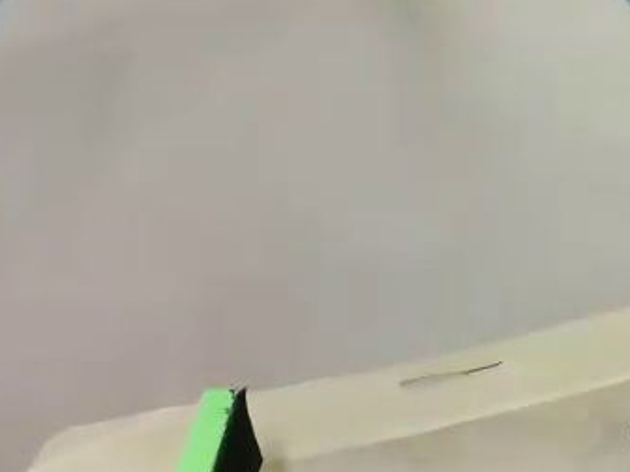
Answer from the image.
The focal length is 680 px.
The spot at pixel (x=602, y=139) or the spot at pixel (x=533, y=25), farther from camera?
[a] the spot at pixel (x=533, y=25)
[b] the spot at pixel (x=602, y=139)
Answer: [a]
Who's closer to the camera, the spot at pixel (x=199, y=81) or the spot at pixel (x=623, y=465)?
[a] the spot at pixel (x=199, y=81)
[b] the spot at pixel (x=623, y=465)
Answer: [b]
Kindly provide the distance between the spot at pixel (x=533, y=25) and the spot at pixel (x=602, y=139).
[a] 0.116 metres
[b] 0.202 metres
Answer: [a]
